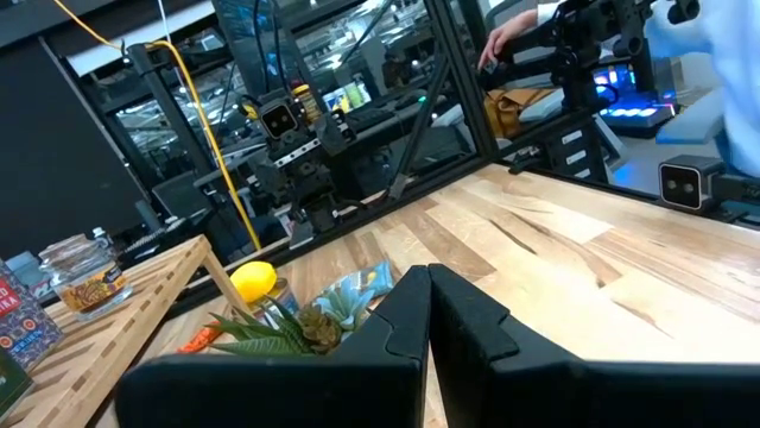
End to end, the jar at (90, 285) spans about 6.2 cm.
